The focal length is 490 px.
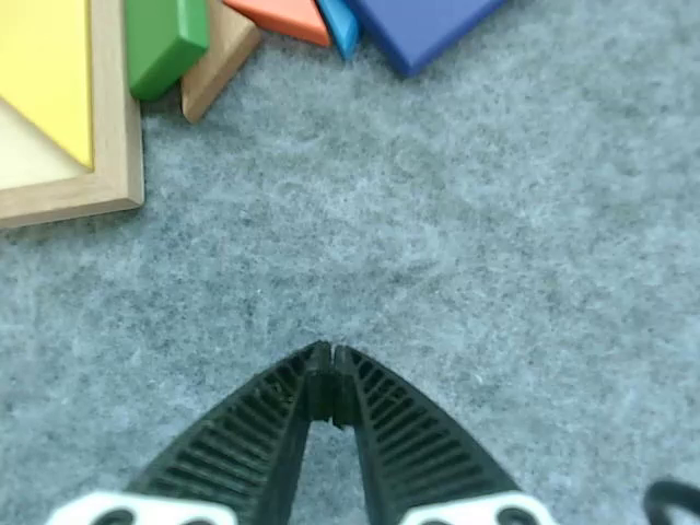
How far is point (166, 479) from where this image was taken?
0.266 ft

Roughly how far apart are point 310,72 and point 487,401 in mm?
110

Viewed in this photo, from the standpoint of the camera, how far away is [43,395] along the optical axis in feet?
0.482

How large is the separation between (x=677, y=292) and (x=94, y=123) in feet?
0.566

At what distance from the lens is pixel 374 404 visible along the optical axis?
0.102 m

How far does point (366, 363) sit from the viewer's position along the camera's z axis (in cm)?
11.6

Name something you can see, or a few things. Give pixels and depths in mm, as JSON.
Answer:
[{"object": "yellow triangle", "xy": [44, 66], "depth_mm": 151}]

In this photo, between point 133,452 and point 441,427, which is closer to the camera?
point 441,427

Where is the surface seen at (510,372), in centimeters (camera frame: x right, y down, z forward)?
(4.0, 3.0, 13.4)

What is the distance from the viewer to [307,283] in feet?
0.471

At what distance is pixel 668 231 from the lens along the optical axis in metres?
0.135

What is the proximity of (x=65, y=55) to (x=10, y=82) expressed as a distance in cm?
1.9

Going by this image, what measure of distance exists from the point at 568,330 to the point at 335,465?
7.3 cm

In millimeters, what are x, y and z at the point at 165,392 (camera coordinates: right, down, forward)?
(-57, 37, 143)

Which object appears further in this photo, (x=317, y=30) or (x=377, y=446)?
(x=317, y=30)

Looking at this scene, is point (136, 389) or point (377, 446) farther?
point (136, 389)

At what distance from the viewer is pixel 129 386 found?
0.144m

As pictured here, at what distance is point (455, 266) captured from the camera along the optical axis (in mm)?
140
